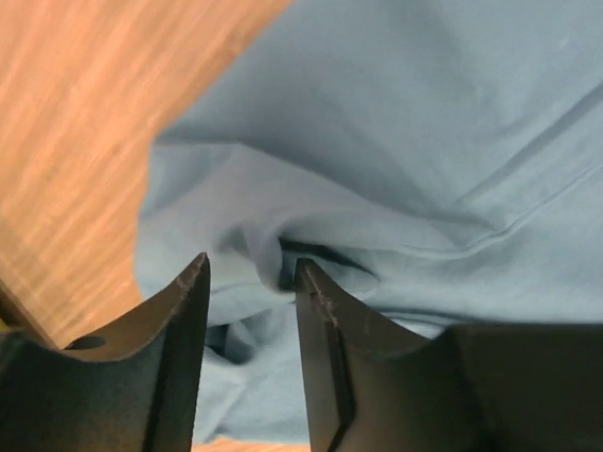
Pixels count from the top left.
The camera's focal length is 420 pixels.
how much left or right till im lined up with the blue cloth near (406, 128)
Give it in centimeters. 7.0 cm right
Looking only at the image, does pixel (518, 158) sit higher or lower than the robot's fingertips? higher
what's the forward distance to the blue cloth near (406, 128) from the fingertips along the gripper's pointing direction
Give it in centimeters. 7.0 cm
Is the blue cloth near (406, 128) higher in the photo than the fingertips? yes
